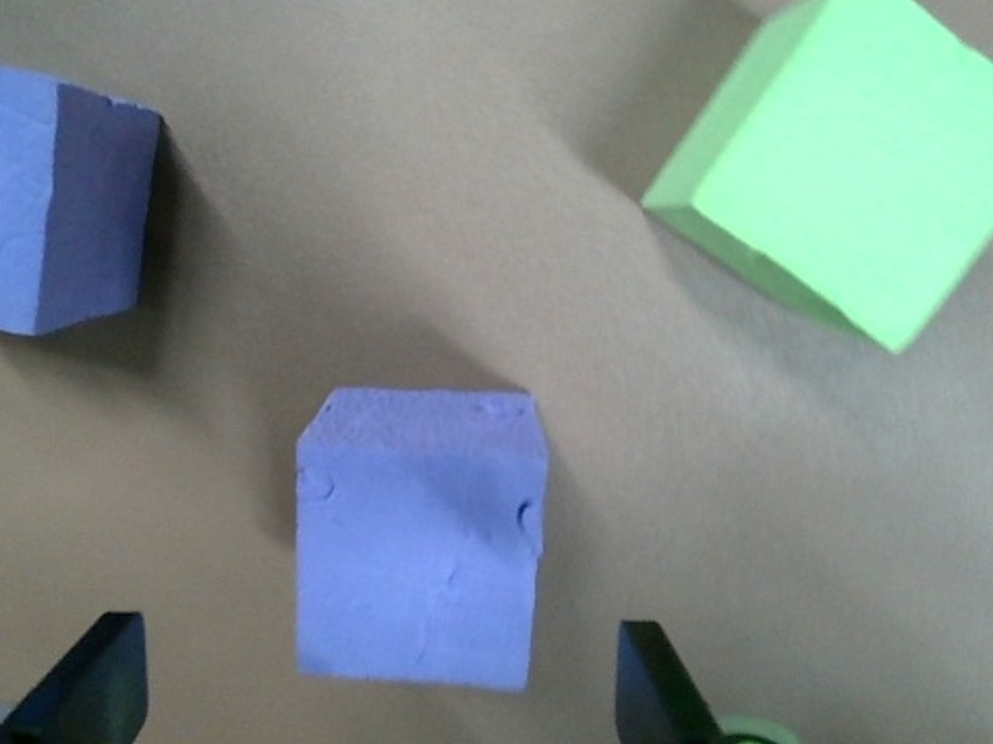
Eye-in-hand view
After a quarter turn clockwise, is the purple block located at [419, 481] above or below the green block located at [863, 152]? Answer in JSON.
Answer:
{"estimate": "above"}
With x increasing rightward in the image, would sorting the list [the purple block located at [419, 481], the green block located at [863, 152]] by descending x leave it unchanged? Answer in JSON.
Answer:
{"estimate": "no"}
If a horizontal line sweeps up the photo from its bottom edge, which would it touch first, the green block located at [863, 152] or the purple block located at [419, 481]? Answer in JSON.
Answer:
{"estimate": "the purple block"}
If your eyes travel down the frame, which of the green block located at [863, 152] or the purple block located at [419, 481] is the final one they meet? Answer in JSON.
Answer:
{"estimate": "the purple block"}
